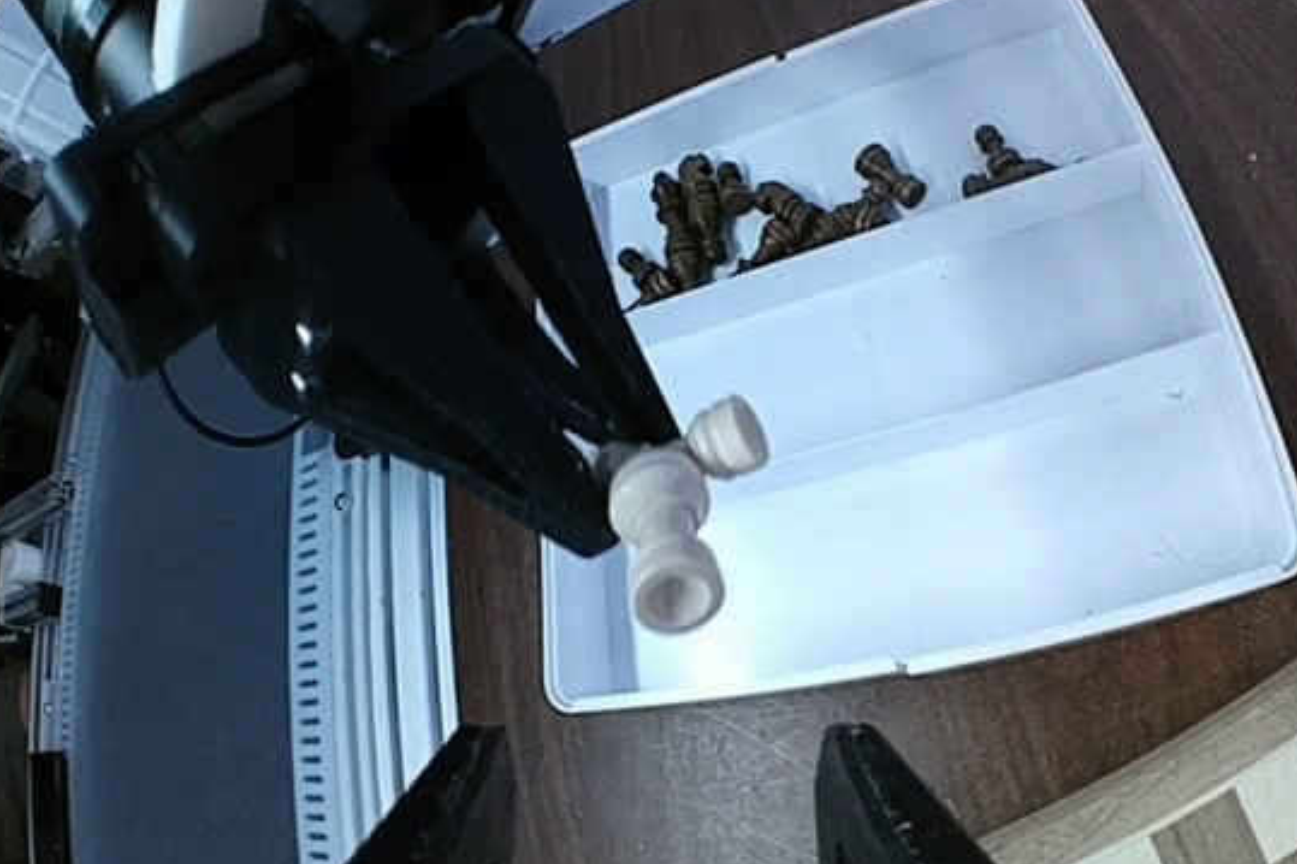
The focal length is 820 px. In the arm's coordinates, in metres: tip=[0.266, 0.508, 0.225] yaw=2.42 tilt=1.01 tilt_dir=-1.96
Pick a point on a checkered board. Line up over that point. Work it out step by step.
Checkered board: pixel (1269, 843)
Where the gripper would land: (937, 738)
Error right in the image ≈ 0.110 m
Error up in the image ≈ -0.054 m
Image right, in the arm's axes = (cos(yaw), sin(yaw)) = (cos(2.42), sin(2.42)) = (-0.751, 0.661)
Image up, in the arm's axes = (-sin(yaw), cos(yaw)) = (-0.661, -0.751)
Move = error right × image right + error up × image up = 0.110 × (-0.751, 0.661) + (-0.054) × (-0.661, -0.751) = (-0.047, 0.113) m
Goal = tip + move = (0.266, 0.508) + (-0.047, 0.113) = (0.219, 0.621) m
Distance to move = √((-0.047)² + 0.113²) = 0.122 m
Lined up before the move (within 0.02 m)? 0.122 ≥ 0.02, so no
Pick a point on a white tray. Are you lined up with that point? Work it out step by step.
White tray: pixel (946, 347)
Where the gripper would land: (937, 738)
Error right in the image ≈ 0.023 m
Error up in the image ≈ 0.146 m
Image right, in the arm's axes = (cos(yaw), sin(yaw)) = (cos(2.42), sin(2.42)) = (-0.751, 0.661)
Image up, in the arm's axes = (-sin(yaw), cos(yaw)) = (-0.661, -0.751)
Move = error right × image right + error up × image up = 0.023 × (-0.751, 0.661) + 0.146 × (-0.661, -0.751) = (-0.114, -0.094) m
Goal = tip + move = (0.266, 0.508) + (-0.114, -0.094) = (0.152, 0.414) m
Distance to move = √((-0.114)² + (-0.094)²) = 0.148 m
Lined up (within 0.02 m)? 0.148 ≥ 0.02, so no
